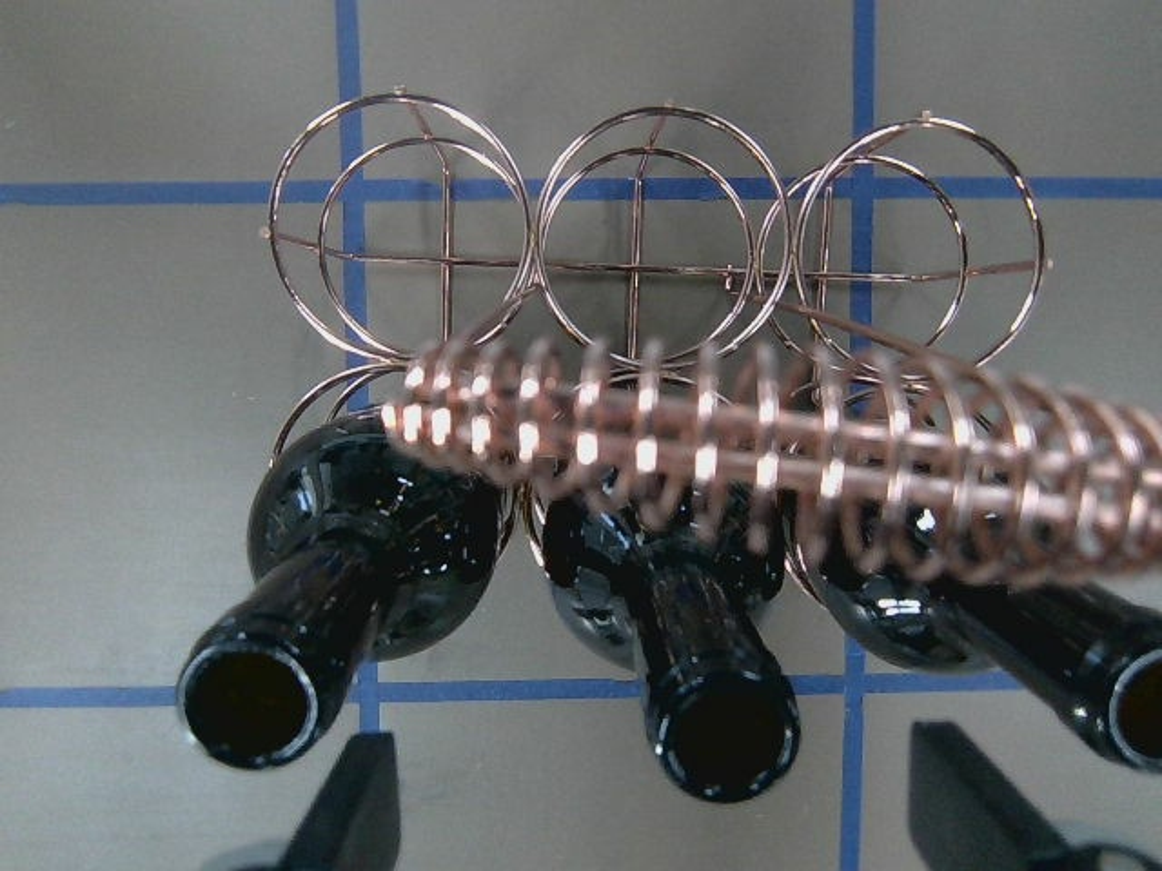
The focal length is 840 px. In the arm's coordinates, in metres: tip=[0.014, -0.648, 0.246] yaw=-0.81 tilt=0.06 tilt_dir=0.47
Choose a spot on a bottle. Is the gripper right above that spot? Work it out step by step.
Bottle: at (373, 548)
Spot straight below the gripper: (648, 745)
Gap right in the picture ≈ -0.060 m
Gap up in the picture ≈ 0.033 m
Picture right, in the arm's axes = (cos(yaw), sin(yaw)) = (cos(-0.81), sin(-0.81)) = (0.689, -0.724)
Picture up, in the arm's axes = (-sin(yaw), cos(yaw)) = (0.724, 0.689)
Move = gap right * picture right + gap up * picture up = -0.060 * (0.689, -0.724) + 0.033 * (0.724, 0.689) = (-0.017, 0.066) m
New position = tip + move = (0.014, -0.648) + (-0.017, 0.066) = (-0.003, -0.582) m
Length of the move = sqrt((-0.017)^2 + 0.066^2) = 0.068 m
Lined up (within 0.02 m)? 0.068 >= 0.02, so no
